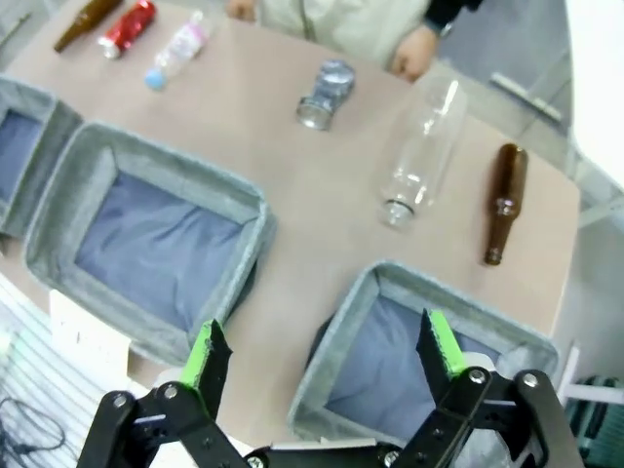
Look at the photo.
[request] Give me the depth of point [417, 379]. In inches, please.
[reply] 17.0 inches or so.
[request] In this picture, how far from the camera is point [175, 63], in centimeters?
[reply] 52.6 centimeters, roughly.
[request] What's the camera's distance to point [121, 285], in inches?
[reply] I'd estimate 17.1 inches.
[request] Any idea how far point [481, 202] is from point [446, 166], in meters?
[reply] ~0.108 meters
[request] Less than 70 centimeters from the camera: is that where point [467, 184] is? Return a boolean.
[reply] true
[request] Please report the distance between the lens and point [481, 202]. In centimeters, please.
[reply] 50.2 centimeters.
